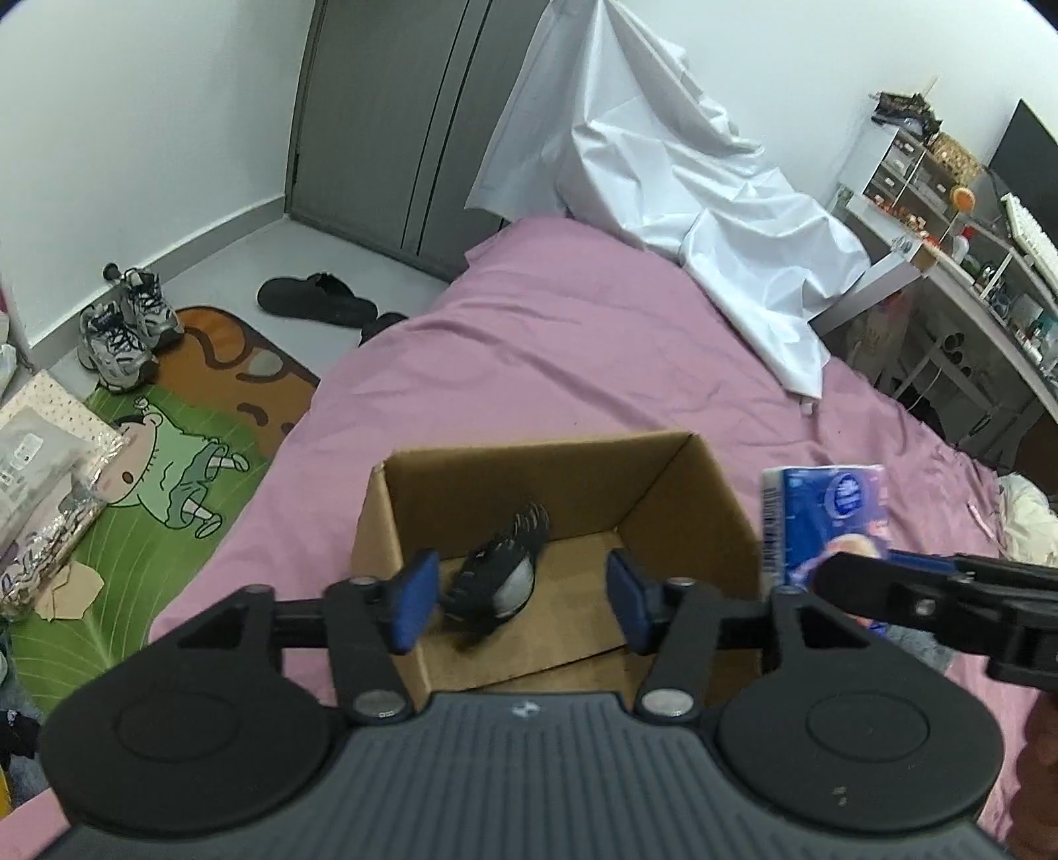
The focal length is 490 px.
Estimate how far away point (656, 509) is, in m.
0.260
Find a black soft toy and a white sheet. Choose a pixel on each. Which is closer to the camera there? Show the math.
Black soft toy: pixel (504, 573), depth ≈ 21.0 cm
White sheet: pixel (695, 177), depth ≈ 68.3 cm
Depths: 21.0 < 68.3
Closer: black soft toy
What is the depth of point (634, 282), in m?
0.526
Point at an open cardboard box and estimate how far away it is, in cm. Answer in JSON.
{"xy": [695, 491], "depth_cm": 23.4}
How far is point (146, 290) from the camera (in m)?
0.762
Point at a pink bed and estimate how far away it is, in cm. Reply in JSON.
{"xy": [594, 343], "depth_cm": 42.5}
